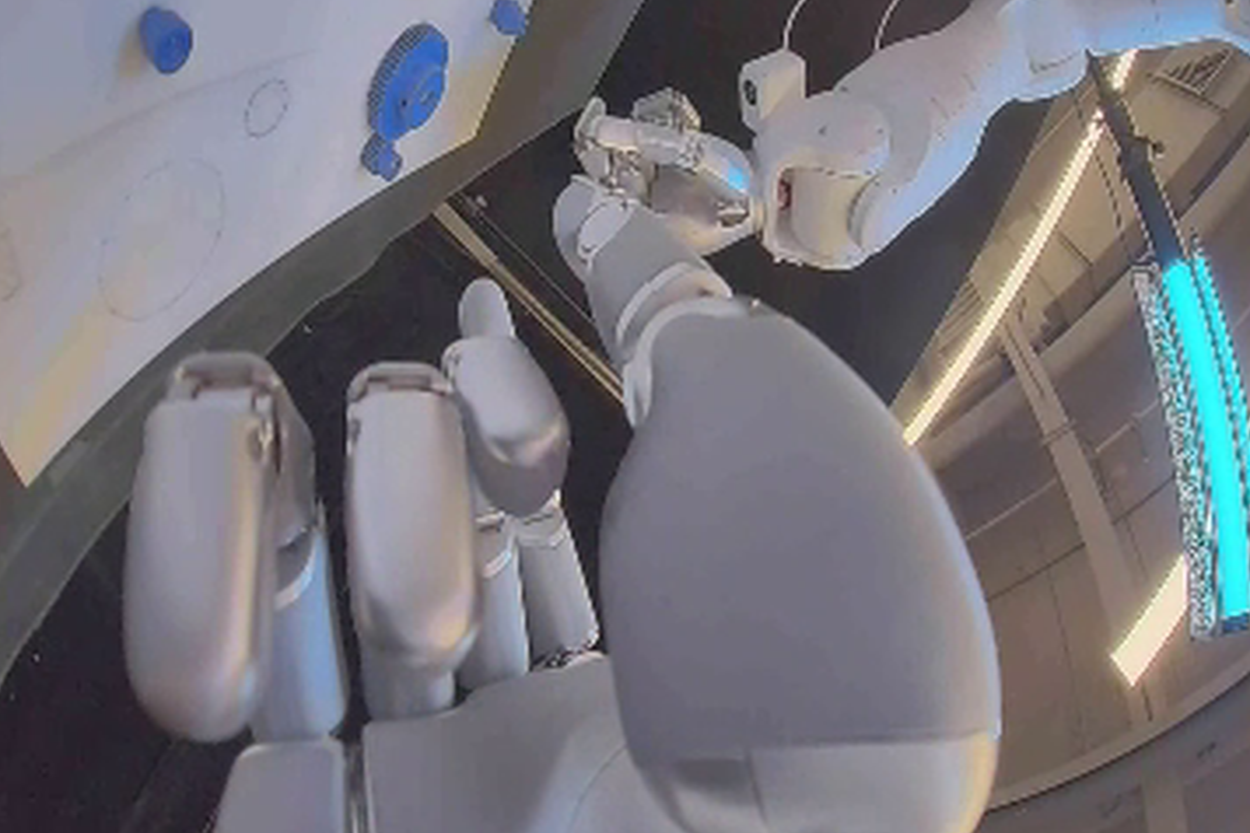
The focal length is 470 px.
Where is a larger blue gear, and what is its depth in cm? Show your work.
Position in the image: (411, 78)
Endpoints: (382, 137), (437, 28)
Size in pixels = sqrt((437 - 382)^2 + (137 - 28)^2) = 122 px
True size ≈ 6.0 cm
Depth = focal length * true size / size in pixels = 470 * 6.0 / 122 = 23.1 cm
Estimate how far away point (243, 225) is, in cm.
18.7
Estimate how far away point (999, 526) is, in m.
2.087
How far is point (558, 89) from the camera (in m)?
0.583
